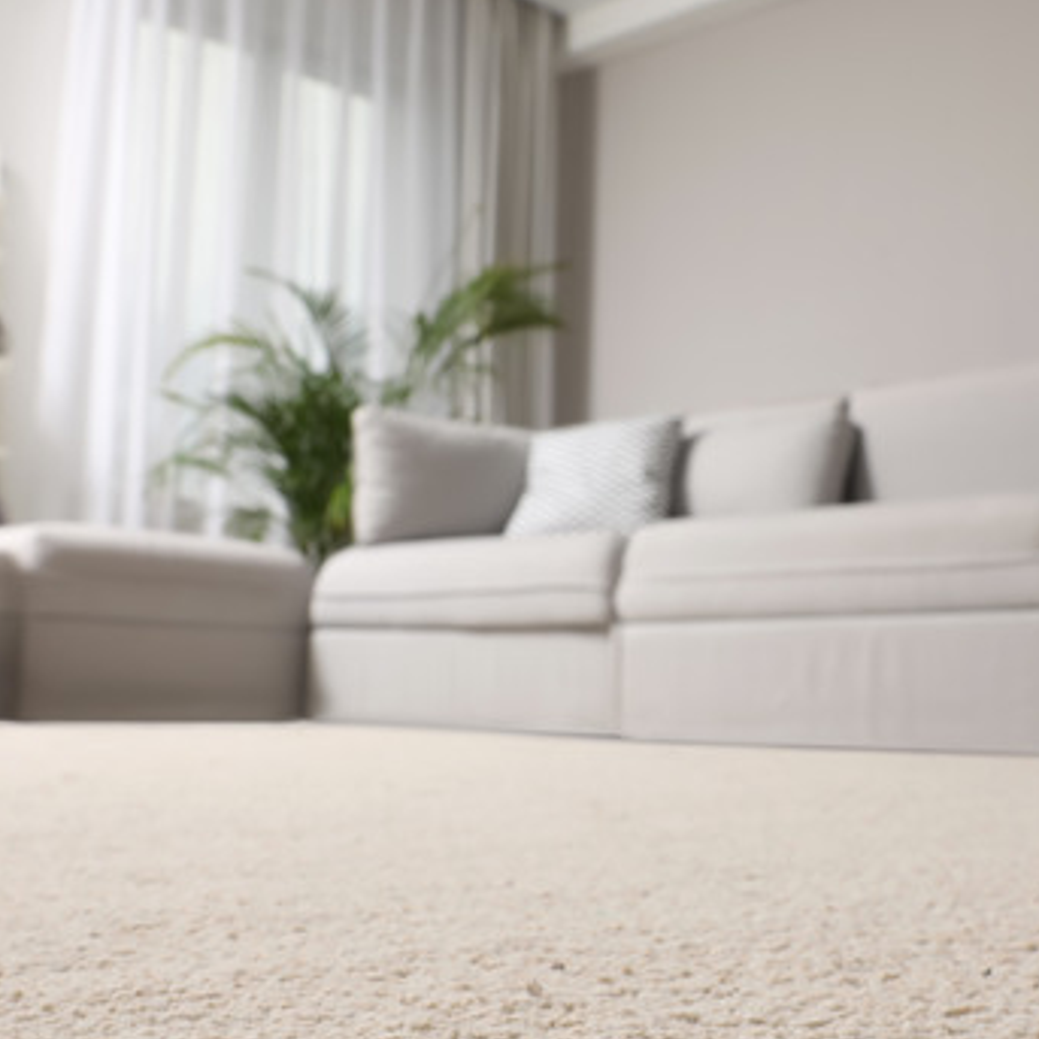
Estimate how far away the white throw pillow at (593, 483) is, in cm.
312.3
